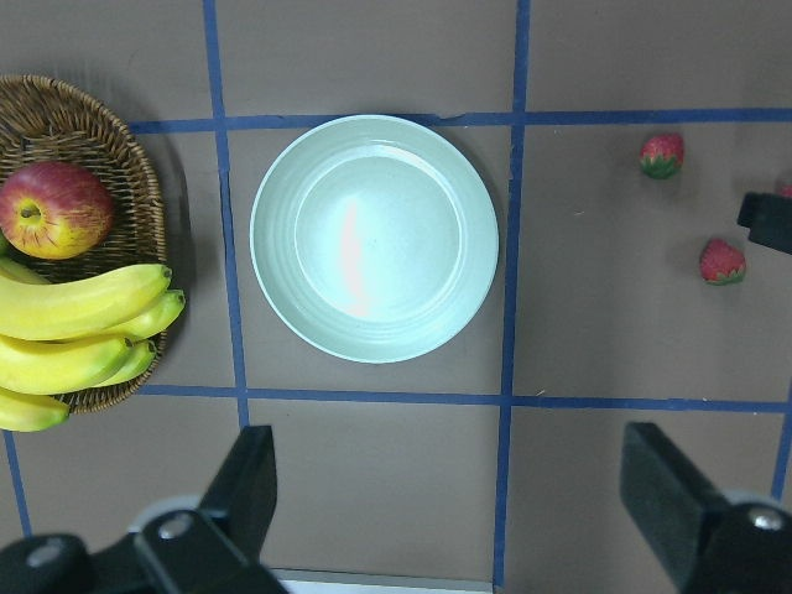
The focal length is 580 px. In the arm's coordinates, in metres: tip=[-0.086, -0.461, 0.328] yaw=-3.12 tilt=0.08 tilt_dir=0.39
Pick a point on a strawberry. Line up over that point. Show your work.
Strawberry: pixel (663, 151)
Going straight down, the gripper lands at: (457, 251)
Error right in the image ≈ 0.152 m
Error up in the image ≈ 0.076 m
Image right, in the arm's axes = (cos(yaw), sin(yaw)) = (cos(-3.12), sin(-3.12)) = (-1.000, -0.022)
Image up, in the arm's axes = (-sin(yaw), cos(yaw)) = (0.022, -1.000)
Move = error right * image right + error up * image up = 0.152 * (-1.000, -0.022) + 0.076 * (0.022, -1.000) = (-0.150, -0.079) m
Goal = tip + move = (-0.086, -0.461) + (-0.150, -0.079) = (-0.236, -0.540) m
Distance to move = sqrt((-0.150)^2 + (-0.079)^2) = 0.170 m
Lined up before the move (within 0.02 m)? 0.170 >= 0.02, so no
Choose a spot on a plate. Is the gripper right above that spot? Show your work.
Plate: pixel (375, 228)
Going straight down, the gripper lands at: (457, 251)
Error right in the image ≈ -0.067 m
Error up in the image ≈ 0.018 m
Image right, in the arm's axes = (cos(yaw), sin(yaw)) = (cos(-3.12), sin(-3.12)) = (-1.000, -0.022)
Image up, in the arm's axes = (-sin(yaw), cos(yaw)) = (0.022, -1.000)
Move = error right * image right + error up * image up = -0.067 * (-1.000, -0.022) + 0.018 * (0.022, -1.000) = (0.067, -0.017) m
Goal = tip + move = (-0.086, -0.461) + (0.067, -0.017) = (-0.019, -0.478) m
Distance to move = sqrt(0.067^2 + (-0.017)^2) = 0.069 m
Lined up (within 0.02 m)? 0.069 >= 0.02, so no
